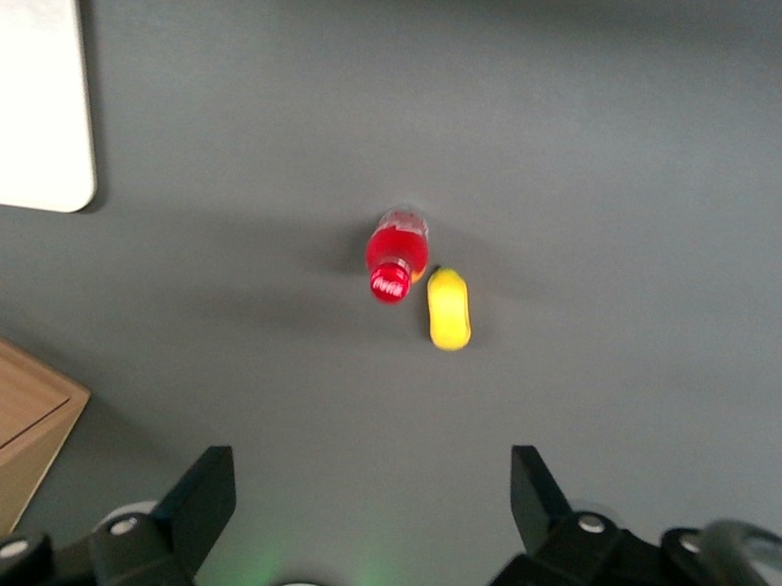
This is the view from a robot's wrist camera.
Q: What vertical correction in the tool frame aligns the tool tip with the bottle seen at column 397, row 249? (Unit: cm) A rough figure will do. Format: JSON Use signs: + is up.
A: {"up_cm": 6}
Q: what's the side-to-side gap from the fingers to the bottle seen at column 397, row 249
(Unit: cm) A rough figure will do. Format: JSON Positive means right.
A: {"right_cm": 1}
Q: i need the depth for the bottle seen at column 397, row 249
(Unit: cm) A rough figure will do. Format: JSON
A: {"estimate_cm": 36}
